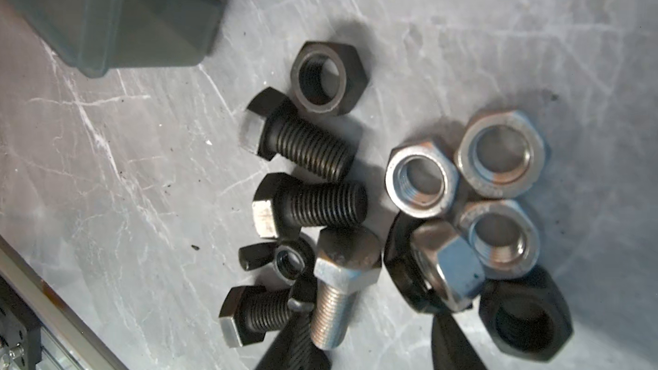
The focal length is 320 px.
From the camera's perspective, should a hand pushing the silver nut at (506, 184) sideways away from the gripper start on its left or right side?
A) right B) left
Answer: B
If the camera were rotated 180 degrees about its viewing axis, would the silver nut at (506, 184) appear to the left of the gripper?
A) yes B) no
Answer: A
